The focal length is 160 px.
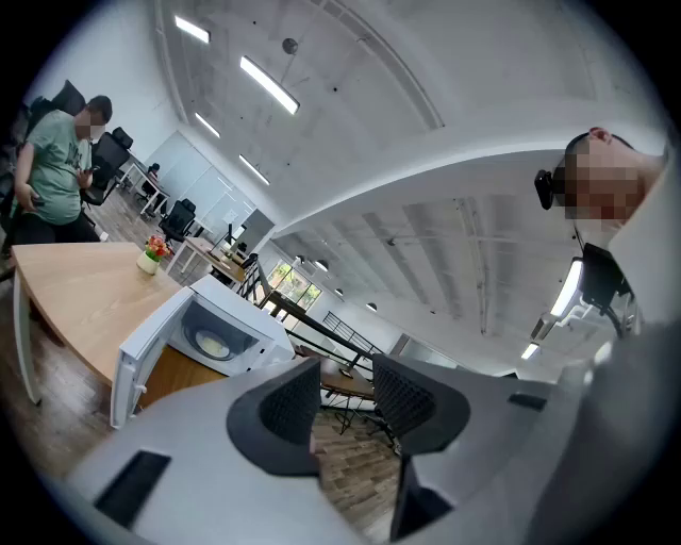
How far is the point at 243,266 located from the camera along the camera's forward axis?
9.176ft

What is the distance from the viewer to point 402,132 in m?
1.633

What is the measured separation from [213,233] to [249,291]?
3.184m

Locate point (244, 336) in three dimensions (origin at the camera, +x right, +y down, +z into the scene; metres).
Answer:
(-0.468, 0.293, 0.669)

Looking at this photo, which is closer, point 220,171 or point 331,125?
point 331,125

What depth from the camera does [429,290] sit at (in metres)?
4.514

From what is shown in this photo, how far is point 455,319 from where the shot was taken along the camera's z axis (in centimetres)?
487.2

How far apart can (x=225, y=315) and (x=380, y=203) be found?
4.153 ft

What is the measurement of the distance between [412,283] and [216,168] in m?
6.970

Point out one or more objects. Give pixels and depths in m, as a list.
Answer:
- plate (213, 345): 0.524 m

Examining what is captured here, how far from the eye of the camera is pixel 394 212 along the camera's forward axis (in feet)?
10.143

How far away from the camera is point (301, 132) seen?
8.423 ft

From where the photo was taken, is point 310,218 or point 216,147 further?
point 216,147

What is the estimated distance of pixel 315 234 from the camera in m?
5.909

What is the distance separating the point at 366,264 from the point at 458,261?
3.100 meters

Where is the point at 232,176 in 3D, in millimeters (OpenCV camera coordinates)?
(-3389, -3050, 3918)

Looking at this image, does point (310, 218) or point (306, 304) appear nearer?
point (310, 218)

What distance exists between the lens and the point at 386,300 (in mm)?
6588
